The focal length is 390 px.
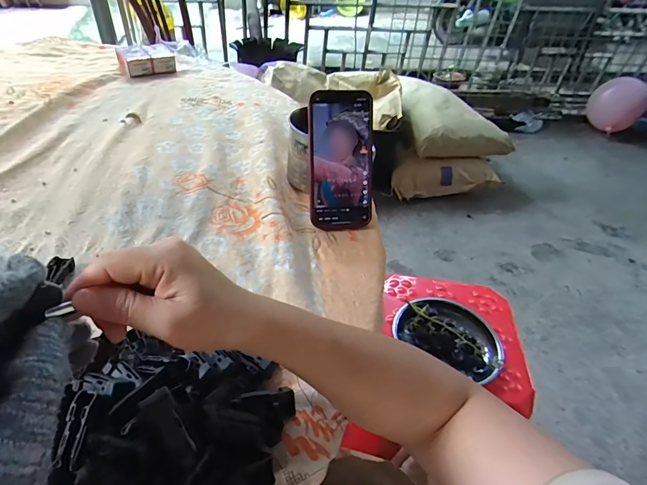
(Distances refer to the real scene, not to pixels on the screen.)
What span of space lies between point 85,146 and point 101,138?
1.12 inches

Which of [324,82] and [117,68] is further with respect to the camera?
[324,82]

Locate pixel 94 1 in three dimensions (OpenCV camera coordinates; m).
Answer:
(-1.309, -1.377, 2.114)

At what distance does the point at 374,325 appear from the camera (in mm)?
397

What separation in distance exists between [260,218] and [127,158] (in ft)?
0.784

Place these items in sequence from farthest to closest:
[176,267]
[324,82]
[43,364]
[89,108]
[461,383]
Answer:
1. [324,82]
2. [89,108]
3. [461,383]
4. [176,267]
5. [43,364]

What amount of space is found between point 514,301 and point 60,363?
1.674m

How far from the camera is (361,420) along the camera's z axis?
0.314 metres

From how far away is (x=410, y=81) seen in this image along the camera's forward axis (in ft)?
6.930

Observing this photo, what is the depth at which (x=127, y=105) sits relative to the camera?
2.213 feet

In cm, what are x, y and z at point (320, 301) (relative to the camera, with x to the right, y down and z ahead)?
(-0.4, 6.1, 40.6)

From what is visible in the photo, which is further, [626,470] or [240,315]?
[626,470]

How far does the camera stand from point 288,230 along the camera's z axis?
0.460 m

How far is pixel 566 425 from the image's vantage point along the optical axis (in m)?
1.206

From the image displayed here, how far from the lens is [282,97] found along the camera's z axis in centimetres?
76.3

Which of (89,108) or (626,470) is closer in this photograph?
(89,108)

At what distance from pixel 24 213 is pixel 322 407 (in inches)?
16.56

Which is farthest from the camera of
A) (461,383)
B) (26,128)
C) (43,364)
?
(26,128)

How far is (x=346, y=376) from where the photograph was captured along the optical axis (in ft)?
0.944

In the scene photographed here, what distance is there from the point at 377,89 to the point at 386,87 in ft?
0.152

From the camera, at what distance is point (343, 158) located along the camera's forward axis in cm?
47.6

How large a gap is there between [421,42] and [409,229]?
1459 millimetres

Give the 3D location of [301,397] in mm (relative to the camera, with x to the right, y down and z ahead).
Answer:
(-19, 130, 327)
